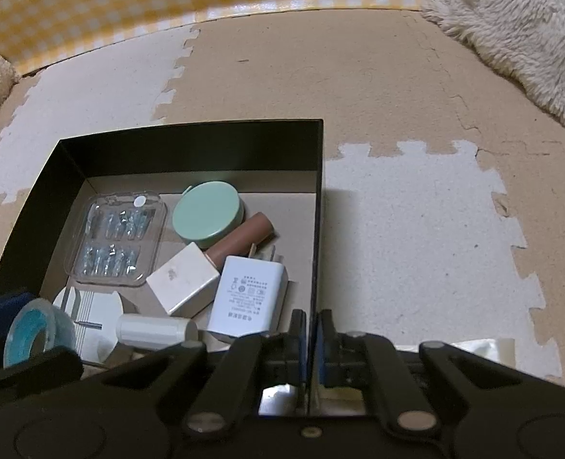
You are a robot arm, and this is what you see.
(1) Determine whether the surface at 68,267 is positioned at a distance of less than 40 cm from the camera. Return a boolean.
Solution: true
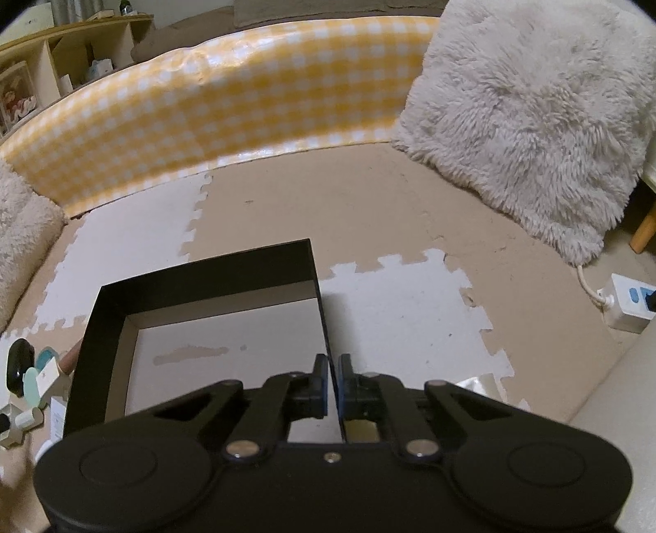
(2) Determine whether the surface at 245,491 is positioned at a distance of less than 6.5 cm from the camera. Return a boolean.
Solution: true
